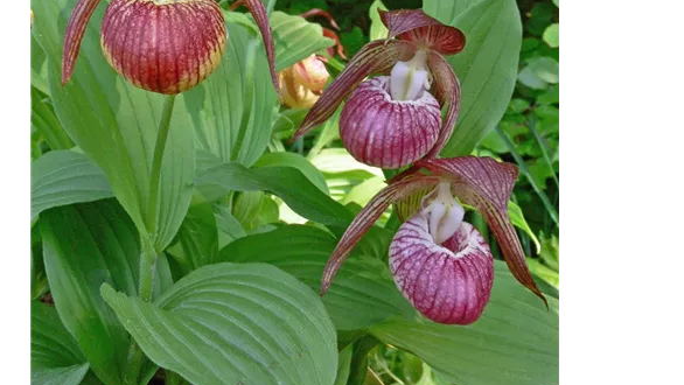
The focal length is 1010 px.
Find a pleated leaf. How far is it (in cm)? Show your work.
Pixel: (307, 265)
Opposite edges: (237, 239), (414, 314)
Apparent size = √((414 - 237)² + (314 - 239)²) = 192 px
Actual size ≈ 9.4 cm
Distance from the camera = focal length · actual size / apparent size = 1010 · 9.4 / 192 = 49.4 cm
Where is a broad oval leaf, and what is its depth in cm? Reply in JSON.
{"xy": [117, 120], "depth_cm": 46.5}
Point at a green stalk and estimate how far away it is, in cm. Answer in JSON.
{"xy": [253, 51], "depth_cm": 58.7}
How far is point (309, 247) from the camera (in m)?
0.504
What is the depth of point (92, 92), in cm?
46.0
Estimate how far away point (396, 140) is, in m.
0.472
